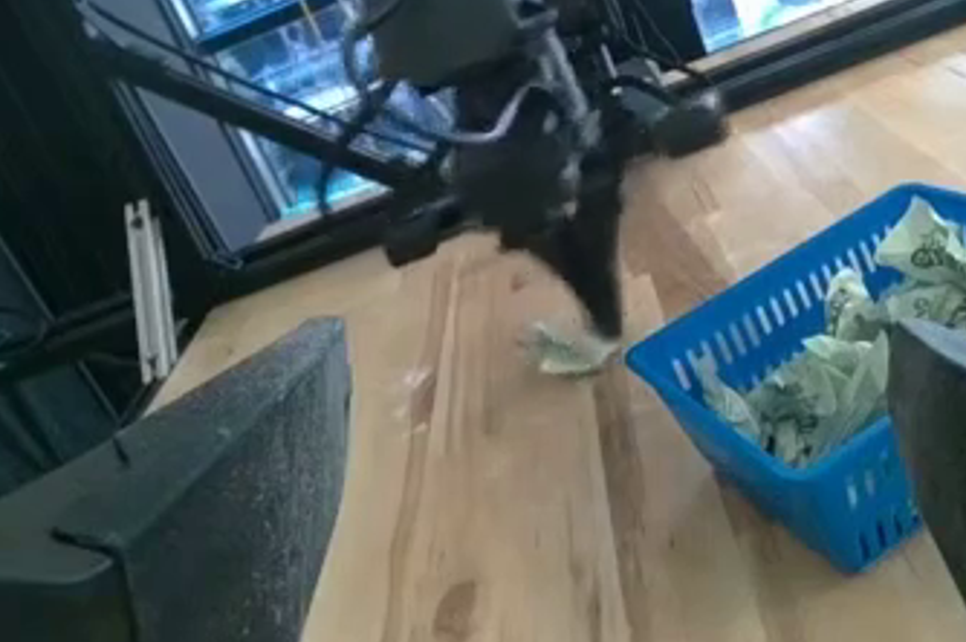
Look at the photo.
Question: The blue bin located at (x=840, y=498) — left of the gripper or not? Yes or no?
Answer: No.

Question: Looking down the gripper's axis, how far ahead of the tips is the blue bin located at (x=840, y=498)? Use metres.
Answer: About 0.144 metres.

